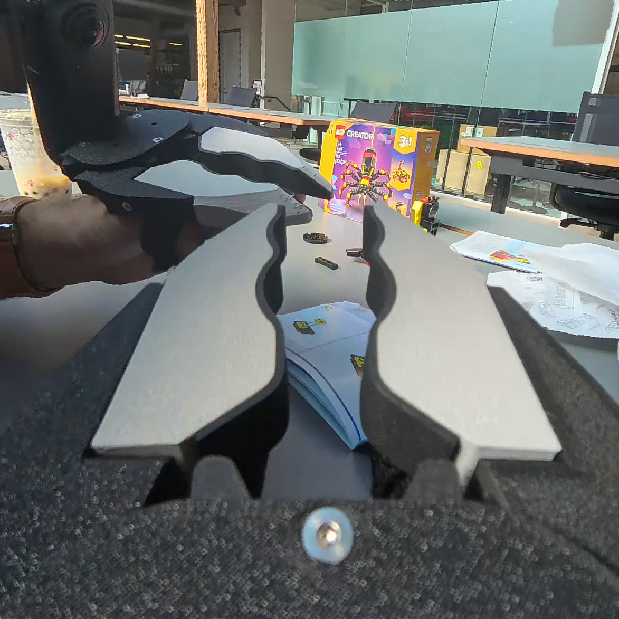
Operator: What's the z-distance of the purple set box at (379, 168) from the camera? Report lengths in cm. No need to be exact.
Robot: 56 cm
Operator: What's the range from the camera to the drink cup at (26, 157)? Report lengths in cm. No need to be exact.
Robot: 53 cm
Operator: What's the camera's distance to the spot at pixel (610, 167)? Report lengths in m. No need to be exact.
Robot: 1.57 m
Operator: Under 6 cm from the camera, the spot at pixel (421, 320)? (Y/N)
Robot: N
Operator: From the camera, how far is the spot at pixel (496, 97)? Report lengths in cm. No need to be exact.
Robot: 368 cm
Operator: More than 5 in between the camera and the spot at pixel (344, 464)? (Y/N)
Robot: Y
